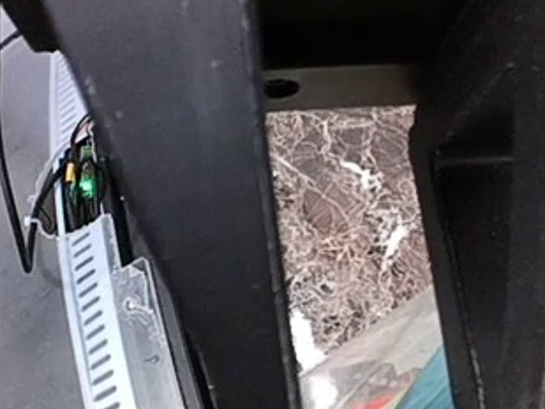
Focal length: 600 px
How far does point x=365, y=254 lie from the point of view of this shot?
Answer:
Approximately 311 mm
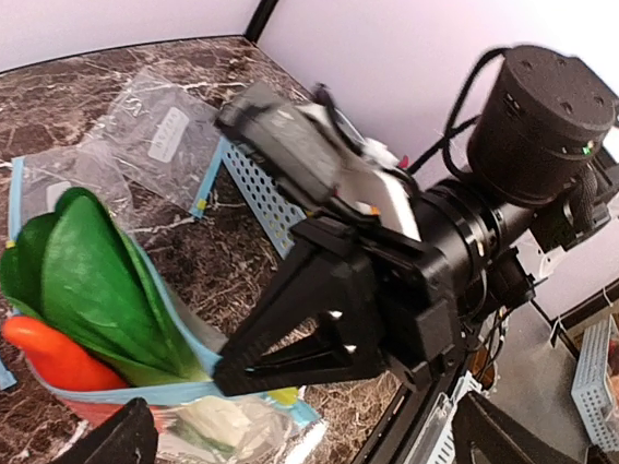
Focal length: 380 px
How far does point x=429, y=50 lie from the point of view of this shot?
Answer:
Approximately 662 mm
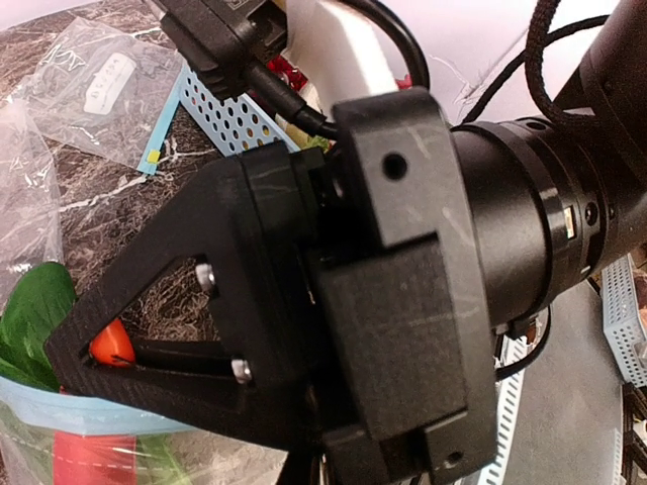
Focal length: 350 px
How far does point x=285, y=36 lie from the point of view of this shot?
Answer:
Approximately 80 mm
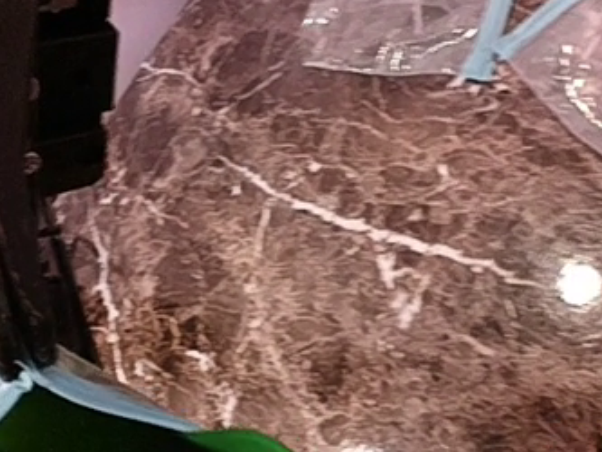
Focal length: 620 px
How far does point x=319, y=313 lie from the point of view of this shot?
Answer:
Approximately 320 mm
